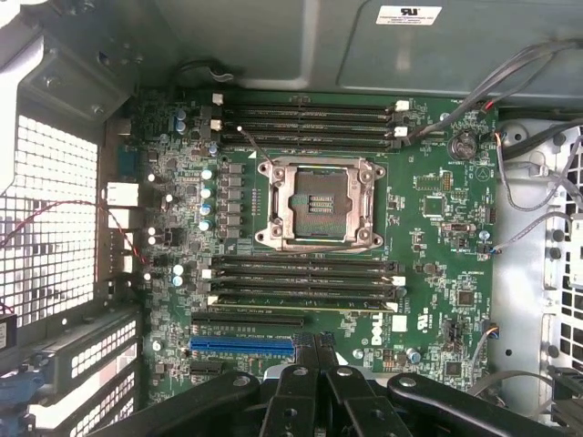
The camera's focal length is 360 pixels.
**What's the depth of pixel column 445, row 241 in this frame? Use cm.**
29.4

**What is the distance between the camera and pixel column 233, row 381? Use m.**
0.098

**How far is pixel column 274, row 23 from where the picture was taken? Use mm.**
205

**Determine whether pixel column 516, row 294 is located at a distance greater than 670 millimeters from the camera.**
No.

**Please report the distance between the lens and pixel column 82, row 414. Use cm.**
21.3

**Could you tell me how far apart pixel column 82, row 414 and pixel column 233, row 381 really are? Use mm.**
174

